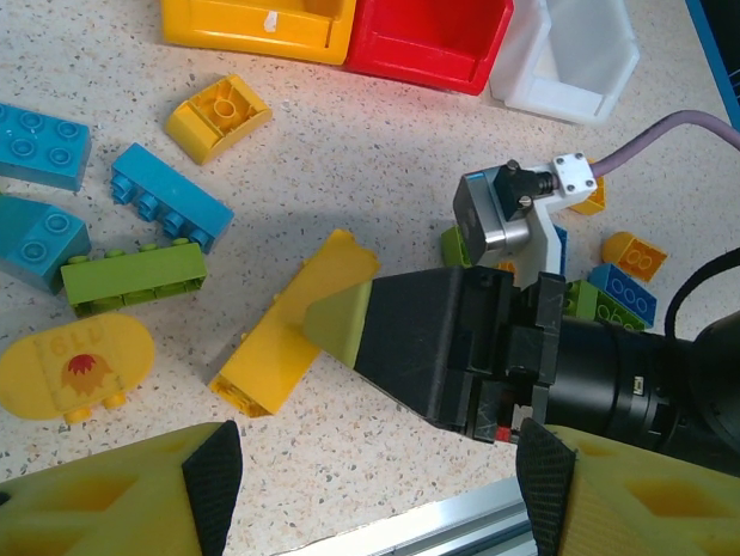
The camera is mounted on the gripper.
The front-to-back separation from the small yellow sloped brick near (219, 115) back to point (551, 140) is 170 mm.
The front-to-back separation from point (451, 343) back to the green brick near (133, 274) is 52 mm.
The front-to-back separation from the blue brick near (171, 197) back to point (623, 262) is 174 mm.
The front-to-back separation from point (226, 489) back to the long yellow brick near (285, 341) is 167 mm.
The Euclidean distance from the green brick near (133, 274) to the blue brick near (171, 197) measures 46 mm.
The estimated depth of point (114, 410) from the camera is 237 mm.
